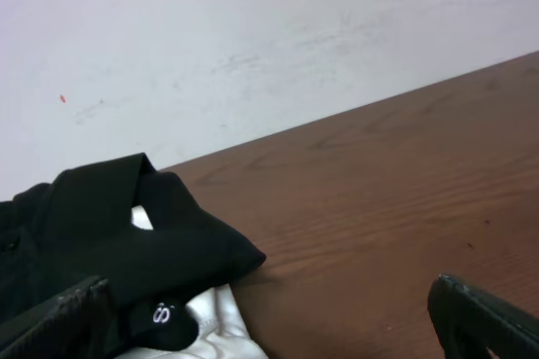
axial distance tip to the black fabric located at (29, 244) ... 10 cm
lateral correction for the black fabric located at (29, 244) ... Left
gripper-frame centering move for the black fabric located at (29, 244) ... Left: 16 cm, down: 6 cm
